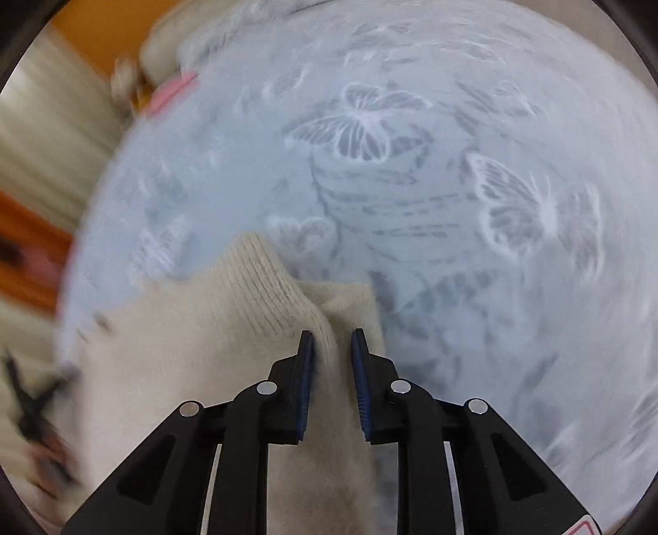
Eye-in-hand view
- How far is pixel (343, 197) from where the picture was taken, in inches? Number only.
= 6.5
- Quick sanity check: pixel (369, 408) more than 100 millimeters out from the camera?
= no
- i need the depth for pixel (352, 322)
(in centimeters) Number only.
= 12.3
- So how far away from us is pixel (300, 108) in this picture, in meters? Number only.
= 0.234
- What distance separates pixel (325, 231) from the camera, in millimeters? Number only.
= 160
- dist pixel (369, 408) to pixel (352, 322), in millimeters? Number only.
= 54
